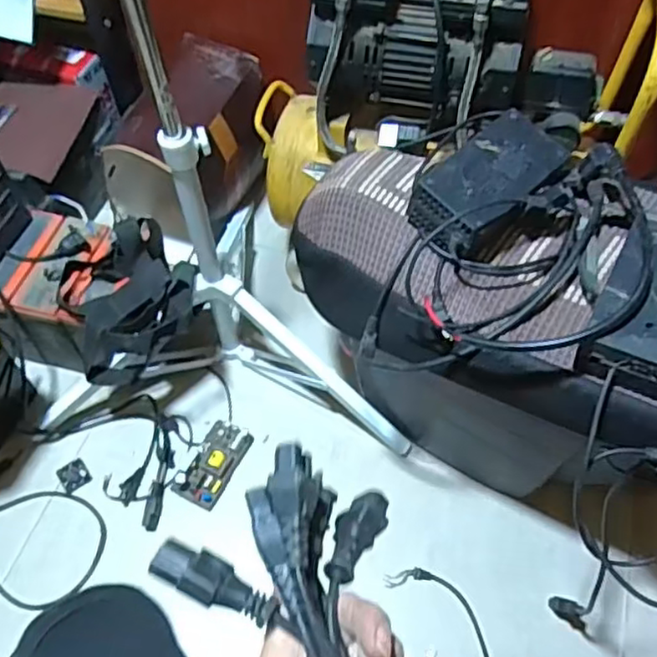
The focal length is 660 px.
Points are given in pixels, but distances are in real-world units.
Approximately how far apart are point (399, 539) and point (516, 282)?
0.413 metres

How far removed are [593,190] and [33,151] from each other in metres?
0.867

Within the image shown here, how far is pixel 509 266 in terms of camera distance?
0.710 metres

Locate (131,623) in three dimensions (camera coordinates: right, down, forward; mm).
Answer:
(-139, 209, 470)

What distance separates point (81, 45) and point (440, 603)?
106.9cm

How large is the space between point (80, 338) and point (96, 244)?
0.149 m

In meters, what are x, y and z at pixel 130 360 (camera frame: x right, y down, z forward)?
(-0.287, 0.047, 0.966)

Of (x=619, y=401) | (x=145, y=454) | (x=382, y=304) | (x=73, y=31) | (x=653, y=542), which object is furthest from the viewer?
(x=73, y=31)

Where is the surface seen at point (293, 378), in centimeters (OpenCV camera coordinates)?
(-5.5, 7.9, 106.0)

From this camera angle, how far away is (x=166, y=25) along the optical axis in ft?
3.571

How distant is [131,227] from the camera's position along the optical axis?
2.945 ft

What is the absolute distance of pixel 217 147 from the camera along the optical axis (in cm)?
103.4

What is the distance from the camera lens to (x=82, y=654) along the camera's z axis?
0.450m

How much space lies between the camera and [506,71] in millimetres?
811

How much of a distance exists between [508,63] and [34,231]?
0.728m

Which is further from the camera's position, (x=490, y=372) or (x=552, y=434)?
(x=552, y=434)

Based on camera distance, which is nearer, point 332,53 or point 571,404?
point 571,404

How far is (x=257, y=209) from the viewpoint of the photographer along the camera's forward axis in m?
1.255

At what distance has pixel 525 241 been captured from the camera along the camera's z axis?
0.721 metres

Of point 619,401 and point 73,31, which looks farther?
point 73,31

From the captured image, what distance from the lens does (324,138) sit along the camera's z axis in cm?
92.7

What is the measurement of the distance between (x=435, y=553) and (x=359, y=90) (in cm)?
65.6

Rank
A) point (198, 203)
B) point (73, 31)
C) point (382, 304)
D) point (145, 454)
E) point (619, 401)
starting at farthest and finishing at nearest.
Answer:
point (73, 31) → point (145, 454) → point (198, 203) → point (382, 304) → point (619, 401)
